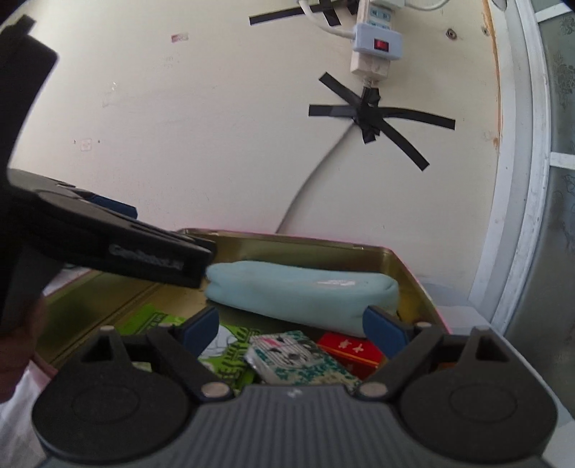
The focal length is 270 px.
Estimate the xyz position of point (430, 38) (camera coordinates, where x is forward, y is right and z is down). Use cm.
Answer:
(27.6, 21.1, -32.5)

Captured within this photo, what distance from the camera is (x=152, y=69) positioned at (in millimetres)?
303

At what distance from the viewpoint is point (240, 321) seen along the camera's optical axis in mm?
253

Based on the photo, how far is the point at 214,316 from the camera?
11.6cm

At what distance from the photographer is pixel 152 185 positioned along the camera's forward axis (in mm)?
365

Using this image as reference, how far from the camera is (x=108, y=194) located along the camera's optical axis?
0.370 meters

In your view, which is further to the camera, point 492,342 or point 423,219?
point 423,219

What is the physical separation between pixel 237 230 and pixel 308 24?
0.329 m

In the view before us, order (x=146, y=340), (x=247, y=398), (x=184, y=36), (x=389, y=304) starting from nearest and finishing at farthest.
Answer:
(x=247, y=398)
(x=146, y=340)
(x=389, y=304)
(x=184, y=36)

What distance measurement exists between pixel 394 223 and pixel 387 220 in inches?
0.49

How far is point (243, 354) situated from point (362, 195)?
0.272m

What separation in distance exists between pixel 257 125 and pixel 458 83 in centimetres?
32.1

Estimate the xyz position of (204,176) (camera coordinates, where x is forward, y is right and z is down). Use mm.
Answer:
(359, -129, -103)

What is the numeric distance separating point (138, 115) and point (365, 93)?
342 mm

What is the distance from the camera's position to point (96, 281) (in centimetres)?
19.1

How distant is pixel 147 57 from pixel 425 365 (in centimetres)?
49.2

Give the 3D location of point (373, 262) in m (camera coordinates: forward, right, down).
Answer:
(0.329, 0.101, 0.019)

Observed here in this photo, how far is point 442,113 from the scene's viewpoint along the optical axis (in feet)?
1.039

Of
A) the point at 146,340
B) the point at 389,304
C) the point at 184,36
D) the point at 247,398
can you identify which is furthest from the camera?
the point at 184,36

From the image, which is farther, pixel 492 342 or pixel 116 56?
pixel 116 56

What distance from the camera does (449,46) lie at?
0.908 ft

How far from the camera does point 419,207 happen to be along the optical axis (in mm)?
365

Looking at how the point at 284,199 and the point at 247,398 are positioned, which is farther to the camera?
the point at 284,199
